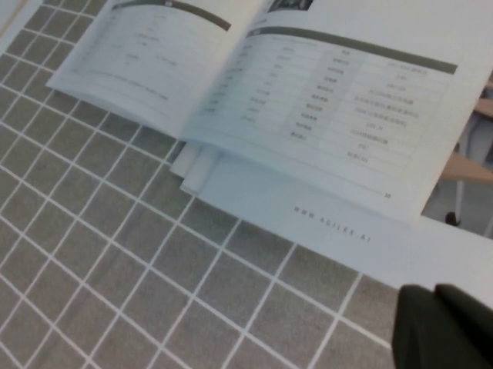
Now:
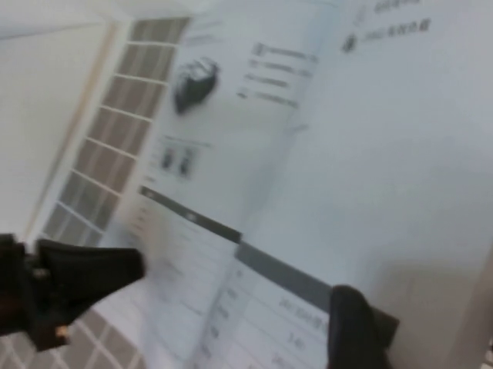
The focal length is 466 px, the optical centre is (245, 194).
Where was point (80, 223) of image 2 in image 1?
[47, 42]
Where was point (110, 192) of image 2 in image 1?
[81, 17]
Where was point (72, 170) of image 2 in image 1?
[39, 5]
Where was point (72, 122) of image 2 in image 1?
out of view
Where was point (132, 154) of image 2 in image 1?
out of view
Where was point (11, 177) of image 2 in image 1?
out of view
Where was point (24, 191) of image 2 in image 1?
out of view
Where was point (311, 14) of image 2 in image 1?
out of view
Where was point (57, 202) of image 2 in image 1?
[20, 31]
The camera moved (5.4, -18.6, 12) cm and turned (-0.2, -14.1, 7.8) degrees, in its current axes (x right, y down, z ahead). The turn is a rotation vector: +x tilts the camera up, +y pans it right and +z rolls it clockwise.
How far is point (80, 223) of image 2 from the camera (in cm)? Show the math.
Match in image 1: (47, 42)
Lens distortion: small
Corrected for the turn = (47, 42) rotated by (0.2, 14.1, -7.8) degrees = (154, 70)
Disparity in y = 70 − 223 = -153 px
Pixels from centre = 70 − 194 = -124 px
Depth = (focal length × move down − pixels from centre × move ahead) ÷ disparity = (466 × (-18.6) − (-124) × 12) ÷ (-153) = (-8667.6 − (-1488)) ÷ (-153) = -7179.6 ÷ (-153) = 46.9 cm
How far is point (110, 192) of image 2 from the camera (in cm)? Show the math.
Match in image 1: (81, 17)
Lens distortion: small
Corrected for the turn = (81, 17) rotated by (0.2, 14.1, -7.8) degrees = (181, 41)
Disparity in y = 41 − 192 = -151 px
Pixels from centre = 41 − 194 = -153 px
Depth = (focal length × move down − pixels from centre × move ahead) ÷ disparity = (466 × (-18.6) − (-153) × 12) ÷ (-151) = (-8667.6 − (-1836)) ÷ (-151) = -6831.6 ÷ (-151) = 45.2 cm
